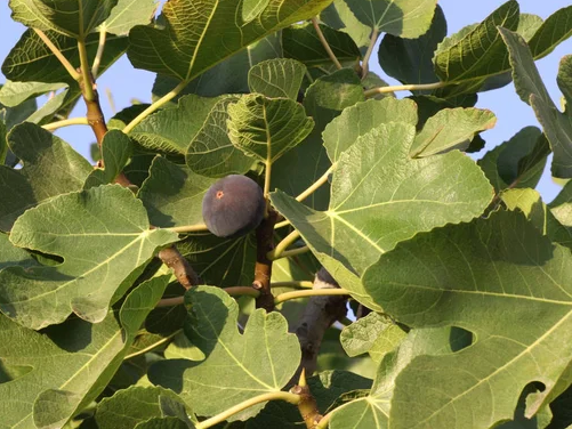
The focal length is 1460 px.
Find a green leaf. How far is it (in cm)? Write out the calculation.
Position in the image: (385, 200)
Opposite edges: (300, 234), (476, 166)
Size in pixels = sqrt((476 - 300)^2 + (234 - 166)^2) = 189 px
Actual size ≈ 12.8 cm
Distance = focal length * actual size / size in pixels = 1460 * 12.8 / 189 = 98.9 cm
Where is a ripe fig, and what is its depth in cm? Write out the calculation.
Position in the image: (233, 207)
Opposite edges: (208, 229), (257, 185)
Size in pixels = sqrt((257 - 208)^2 + (229 - 185)^2) = 66 px
Actual size ≈ 4.7 cm
Distance = focal length * actual size / size in pixels = 1460 * 4.7 / 66 = 104.0 cm
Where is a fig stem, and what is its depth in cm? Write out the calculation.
Position in the image: (227, 291)
Opposite edges: (156, 304), (258, 291)
Size in pixels = sqrt((258 - 156)^2 + (304 - 291)^2) = 103 px
Actual size ≈ 7.5 cm
Distance = focal length * actual size / size in pixels = 1460 * 7.5 / 103 = 106.3 cm
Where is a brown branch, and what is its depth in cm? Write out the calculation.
Position in the image: (319, 320)
Opposite edges: (306, 373), (331, 276)
Size in pixels = sqrt((331 - 306)^2 + (373 - 276)^2) = 100 px
Actual size ≈ 8.5 cm
Distance = focal length * actual size / size in pixels = 1460 * 8.5 / 100 = 124.1 cm
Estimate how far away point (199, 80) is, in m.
1.189
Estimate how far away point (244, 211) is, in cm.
102.1
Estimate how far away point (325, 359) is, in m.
1.497
